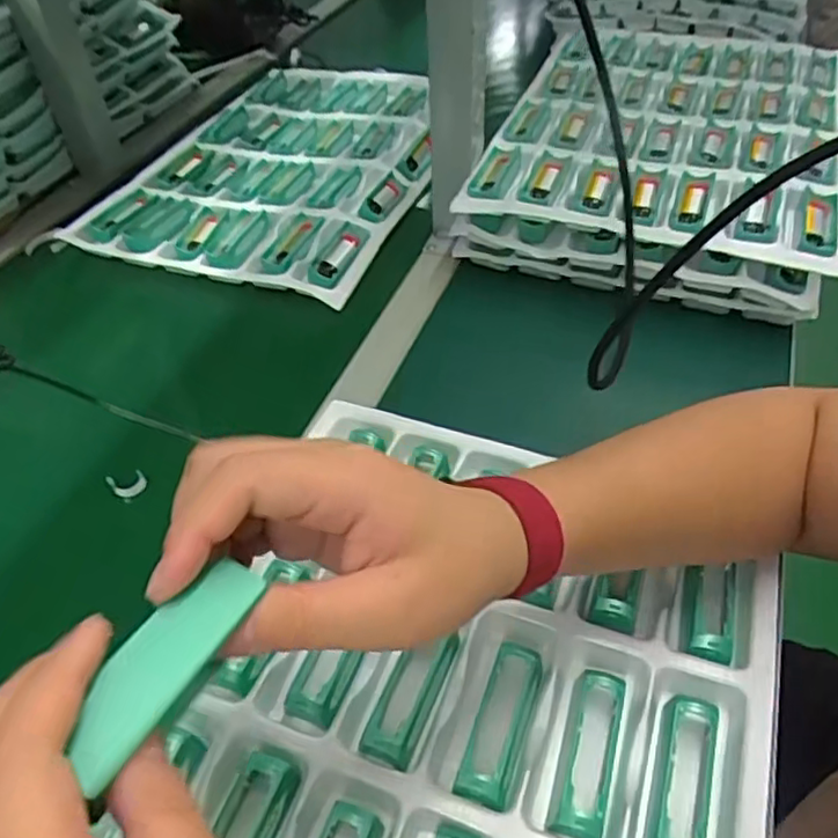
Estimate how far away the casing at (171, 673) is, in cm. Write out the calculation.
Edge pixels: (260, 575), (73, 772)
Real span ≈ 8.1 cm
Span in the image = sqrt((260 - 73)^2 + (772 - 575)^2) = 272 px
Focal length ≈ 720 px
Depth = focal length * real span / span in the image = 720 * 8.1 / 272 = 21.4 cm
